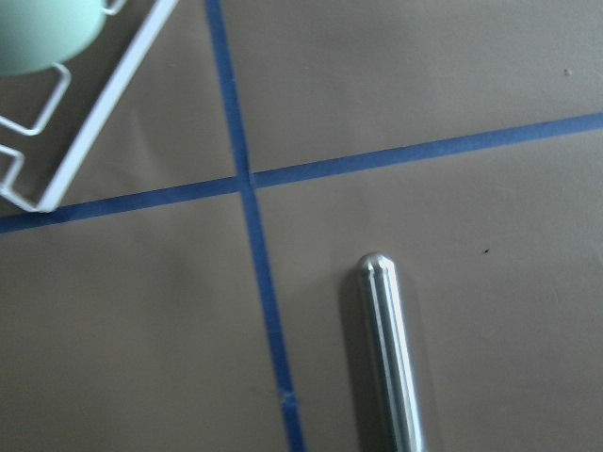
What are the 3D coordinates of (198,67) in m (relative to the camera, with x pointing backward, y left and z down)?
(-0.267, 0.063, -0.098)

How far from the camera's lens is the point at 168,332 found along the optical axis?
0.27 m

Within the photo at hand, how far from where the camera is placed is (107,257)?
10.49 inches

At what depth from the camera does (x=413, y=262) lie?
26.5 centimetres

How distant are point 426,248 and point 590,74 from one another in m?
0.14

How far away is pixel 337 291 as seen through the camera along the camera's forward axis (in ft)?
0.87

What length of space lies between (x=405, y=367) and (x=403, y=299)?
39mm

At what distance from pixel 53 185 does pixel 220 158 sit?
0.10 m

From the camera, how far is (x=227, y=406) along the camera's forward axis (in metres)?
0.27

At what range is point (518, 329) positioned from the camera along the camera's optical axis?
0.864ft

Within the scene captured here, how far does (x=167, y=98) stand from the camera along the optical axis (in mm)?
267

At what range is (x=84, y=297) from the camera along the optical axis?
266mm

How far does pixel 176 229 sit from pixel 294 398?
12.5 cm

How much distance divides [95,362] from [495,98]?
0.29m

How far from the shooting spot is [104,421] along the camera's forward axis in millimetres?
266

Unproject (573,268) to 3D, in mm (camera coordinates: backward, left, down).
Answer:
(-263, -163, 24)

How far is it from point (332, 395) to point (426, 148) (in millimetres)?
160

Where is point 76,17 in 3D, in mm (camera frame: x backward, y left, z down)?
(-172, 89, -83)
